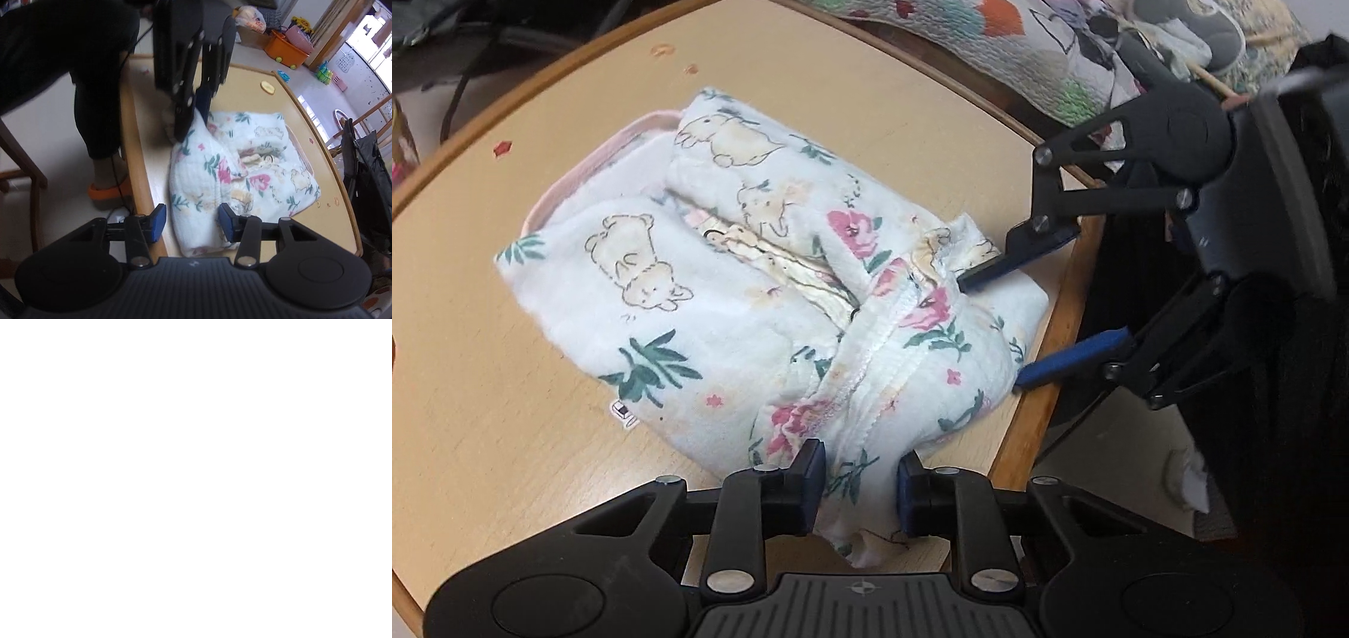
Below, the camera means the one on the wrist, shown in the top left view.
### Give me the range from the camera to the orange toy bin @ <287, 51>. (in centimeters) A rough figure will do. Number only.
155

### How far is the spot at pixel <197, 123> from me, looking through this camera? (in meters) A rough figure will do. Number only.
0.19

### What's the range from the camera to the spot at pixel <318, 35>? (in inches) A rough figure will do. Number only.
64

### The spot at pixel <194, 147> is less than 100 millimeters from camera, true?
no

